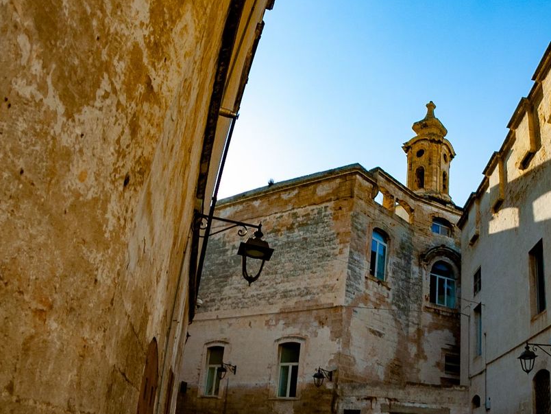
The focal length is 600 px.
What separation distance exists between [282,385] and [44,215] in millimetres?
22253

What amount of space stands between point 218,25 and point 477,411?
1756 cm

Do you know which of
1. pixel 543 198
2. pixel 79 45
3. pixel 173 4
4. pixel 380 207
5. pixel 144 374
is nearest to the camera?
pixel 79 45

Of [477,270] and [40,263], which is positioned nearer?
[40,263]

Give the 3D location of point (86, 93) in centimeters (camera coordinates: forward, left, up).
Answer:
(219, 58, 35)

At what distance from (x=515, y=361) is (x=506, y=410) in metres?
1.48

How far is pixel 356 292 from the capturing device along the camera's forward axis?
23.5 m

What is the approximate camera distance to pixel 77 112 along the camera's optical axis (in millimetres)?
2151

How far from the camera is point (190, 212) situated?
7557 mm

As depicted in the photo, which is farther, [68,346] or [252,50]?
[252,50]

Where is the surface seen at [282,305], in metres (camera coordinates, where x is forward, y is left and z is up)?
(24.42, -0.47, -4.05)

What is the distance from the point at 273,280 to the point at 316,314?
2800 mm

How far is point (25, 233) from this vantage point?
1.91 m

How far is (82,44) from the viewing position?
2.12 meters

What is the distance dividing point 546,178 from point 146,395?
509 inches

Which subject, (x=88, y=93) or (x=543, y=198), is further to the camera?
(x=543, y=198)

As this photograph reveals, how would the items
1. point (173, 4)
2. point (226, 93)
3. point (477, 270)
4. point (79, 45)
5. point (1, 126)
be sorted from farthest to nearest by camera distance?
point (477, 270)
point (226, 93)
point (173, 4)
point (79, 45)
point (1, 126)

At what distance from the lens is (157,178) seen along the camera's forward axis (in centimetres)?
347

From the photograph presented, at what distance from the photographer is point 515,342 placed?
1550 centimetres

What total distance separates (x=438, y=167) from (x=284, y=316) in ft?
44.1

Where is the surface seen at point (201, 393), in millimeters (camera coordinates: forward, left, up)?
(25184, 2783, -7693)

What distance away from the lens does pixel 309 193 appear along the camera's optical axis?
26380mm

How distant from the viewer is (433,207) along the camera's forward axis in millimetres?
27803
